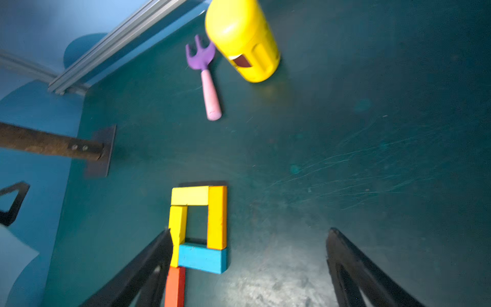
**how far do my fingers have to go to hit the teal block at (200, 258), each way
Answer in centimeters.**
7.3 centimetres to the left; 18.3 centimetres down; 10.9 centimetres forward.

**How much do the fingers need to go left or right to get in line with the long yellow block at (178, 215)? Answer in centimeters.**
12.6 centimetres to the left.

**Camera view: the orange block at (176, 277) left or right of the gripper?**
Left.

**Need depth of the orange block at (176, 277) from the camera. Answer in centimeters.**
Approx. 29.2 centimetres.

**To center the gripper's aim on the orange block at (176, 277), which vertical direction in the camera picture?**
Down.

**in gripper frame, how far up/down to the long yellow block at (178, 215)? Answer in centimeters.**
16.0 centimetres down.

